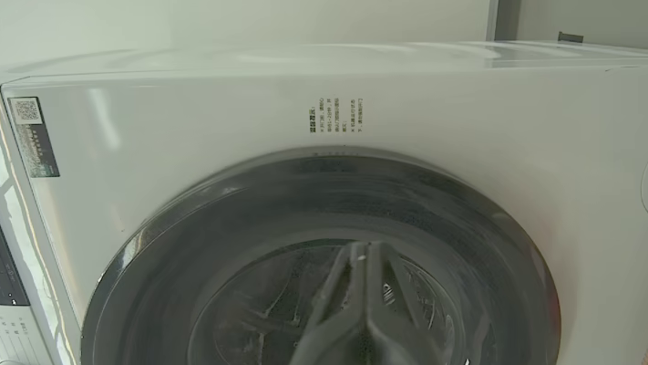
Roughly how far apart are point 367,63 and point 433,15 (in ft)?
1.994

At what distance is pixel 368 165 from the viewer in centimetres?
39.4

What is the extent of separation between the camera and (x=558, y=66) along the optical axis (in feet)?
1.331

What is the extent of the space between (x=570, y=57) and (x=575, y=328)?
310mm

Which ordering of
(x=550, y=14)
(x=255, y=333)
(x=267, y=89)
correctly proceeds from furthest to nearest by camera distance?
(x=550, y=14) → (x=255, y=333) → (x=267, y=89)

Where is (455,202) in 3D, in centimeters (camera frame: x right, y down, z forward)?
(12.0, 1.7, 40.3)

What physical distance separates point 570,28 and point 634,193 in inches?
18.93

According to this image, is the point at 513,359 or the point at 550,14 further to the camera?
the point at 550,14

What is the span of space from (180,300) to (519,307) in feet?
1.121

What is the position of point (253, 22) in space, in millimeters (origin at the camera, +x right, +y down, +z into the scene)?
(-135, -314, 972)

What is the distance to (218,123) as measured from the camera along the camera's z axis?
1.334ft

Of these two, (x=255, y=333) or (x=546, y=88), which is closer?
(x=546, y=88)

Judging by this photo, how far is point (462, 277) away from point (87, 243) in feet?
1.181

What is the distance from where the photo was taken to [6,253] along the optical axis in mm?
493

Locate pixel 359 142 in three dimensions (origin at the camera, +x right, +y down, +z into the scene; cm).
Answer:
(3.3, -3.5, 41.0)

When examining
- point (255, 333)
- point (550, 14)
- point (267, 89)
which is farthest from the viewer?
point (550, 14)

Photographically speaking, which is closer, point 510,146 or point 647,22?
point 510,146

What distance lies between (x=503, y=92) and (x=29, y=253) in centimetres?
49.4

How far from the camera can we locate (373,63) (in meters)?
0.434

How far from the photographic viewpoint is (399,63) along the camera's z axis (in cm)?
43.4

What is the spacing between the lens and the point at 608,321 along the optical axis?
476 mm

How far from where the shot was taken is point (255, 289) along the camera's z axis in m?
0.491

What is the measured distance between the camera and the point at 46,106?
0.408 m
